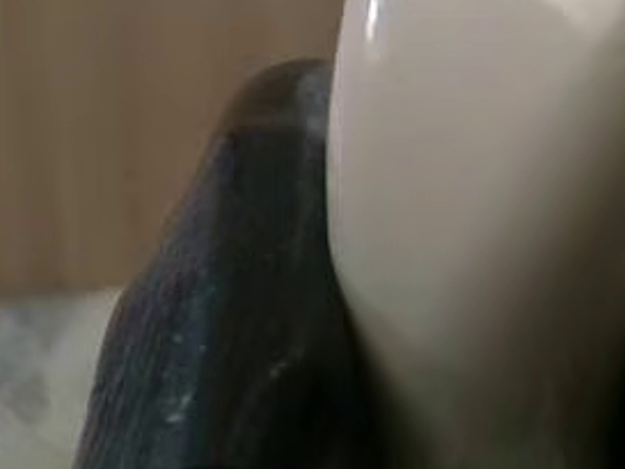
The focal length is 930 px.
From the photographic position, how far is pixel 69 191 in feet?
3.360

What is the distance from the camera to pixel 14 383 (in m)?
1.017

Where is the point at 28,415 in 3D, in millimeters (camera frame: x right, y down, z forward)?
(-288, 180, 987)

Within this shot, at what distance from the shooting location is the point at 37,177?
1.004 metres

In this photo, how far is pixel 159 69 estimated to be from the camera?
3.088 ft

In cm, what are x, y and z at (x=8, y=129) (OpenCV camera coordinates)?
(-31.2, -11.0, 95.7)

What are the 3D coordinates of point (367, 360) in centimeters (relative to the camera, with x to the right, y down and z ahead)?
(0.4, 0.8, 6.2)

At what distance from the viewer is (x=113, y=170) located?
1016 millimetres

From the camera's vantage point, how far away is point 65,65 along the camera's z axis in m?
0.918

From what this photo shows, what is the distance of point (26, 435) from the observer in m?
0.967

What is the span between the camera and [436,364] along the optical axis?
6.2cm

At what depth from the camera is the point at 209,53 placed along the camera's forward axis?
939 mm
